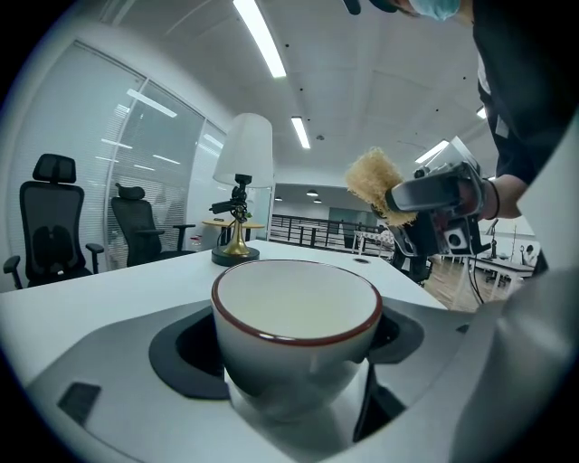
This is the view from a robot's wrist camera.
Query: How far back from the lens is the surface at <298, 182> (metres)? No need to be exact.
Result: 4.79 m.
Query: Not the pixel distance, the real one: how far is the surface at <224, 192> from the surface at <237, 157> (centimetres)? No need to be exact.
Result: 256 cm.
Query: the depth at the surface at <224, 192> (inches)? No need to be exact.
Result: 97 in.
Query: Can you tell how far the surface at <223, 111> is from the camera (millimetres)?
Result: 1928 mm.
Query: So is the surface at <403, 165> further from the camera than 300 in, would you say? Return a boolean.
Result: False
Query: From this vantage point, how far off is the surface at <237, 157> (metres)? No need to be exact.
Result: 0.27 m.
